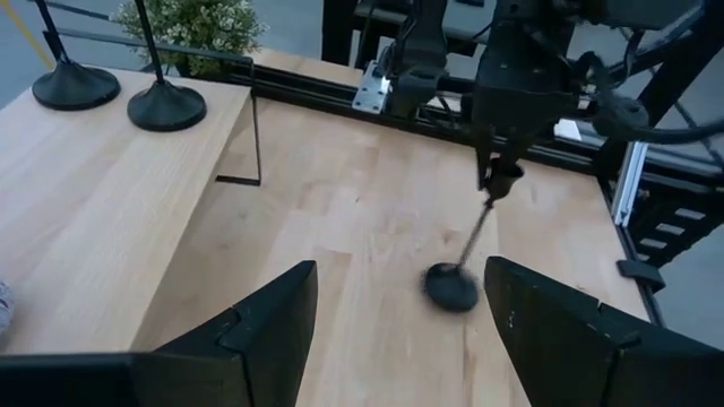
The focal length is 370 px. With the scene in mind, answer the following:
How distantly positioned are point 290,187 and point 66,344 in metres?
0.332

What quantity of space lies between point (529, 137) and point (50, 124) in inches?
15.70

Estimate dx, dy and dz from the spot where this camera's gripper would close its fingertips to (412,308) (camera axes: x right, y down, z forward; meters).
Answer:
(0.043, 0.094, 0.300)

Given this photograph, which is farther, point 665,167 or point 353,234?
point 665,167

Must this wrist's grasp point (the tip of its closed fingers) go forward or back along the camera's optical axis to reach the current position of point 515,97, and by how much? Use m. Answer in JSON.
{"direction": "forward", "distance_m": 0.116}

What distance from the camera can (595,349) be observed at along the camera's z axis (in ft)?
0.205

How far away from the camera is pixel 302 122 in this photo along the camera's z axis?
614 millimetres

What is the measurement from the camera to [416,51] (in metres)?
0.548

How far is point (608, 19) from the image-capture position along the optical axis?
0.184 metres

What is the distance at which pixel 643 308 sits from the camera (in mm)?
455

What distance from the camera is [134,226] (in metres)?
0.258

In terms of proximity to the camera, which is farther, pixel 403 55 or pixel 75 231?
pixel 403 55

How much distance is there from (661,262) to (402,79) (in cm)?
73.3

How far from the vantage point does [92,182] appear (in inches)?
10.98

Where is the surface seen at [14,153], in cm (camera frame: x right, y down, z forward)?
(-27.8, -4.3, 28.7)

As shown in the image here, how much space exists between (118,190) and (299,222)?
8.69 inches

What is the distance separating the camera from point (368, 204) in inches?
20.03

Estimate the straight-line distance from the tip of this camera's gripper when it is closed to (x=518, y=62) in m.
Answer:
0.189

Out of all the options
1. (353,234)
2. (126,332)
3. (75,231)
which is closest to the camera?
(126,332)

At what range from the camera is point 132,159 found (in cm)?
30.2

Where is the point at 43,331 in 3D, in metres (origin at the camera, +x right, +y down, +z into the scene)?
(-0.180, 0.070, 0.203)

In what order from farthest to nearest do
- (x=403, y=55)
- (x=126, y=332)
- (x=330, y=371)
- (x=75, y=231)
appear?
(x=403, y=55) → (x=330, y=371) → (x=75, y=231) → (x=126, y=332)

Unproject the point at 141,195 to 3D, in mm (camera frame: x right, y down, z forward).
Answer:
(-171, -9, 278)

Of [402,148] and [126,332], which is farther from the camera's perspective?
[402,148]

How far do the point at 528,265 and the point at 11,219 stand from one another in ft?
1.681

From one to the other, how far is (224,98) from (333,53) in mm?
624

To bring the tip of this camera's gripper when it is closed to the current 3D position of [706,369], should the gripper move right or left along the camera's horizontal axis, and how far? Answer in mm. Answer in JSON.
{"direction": "right", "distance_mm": 32}
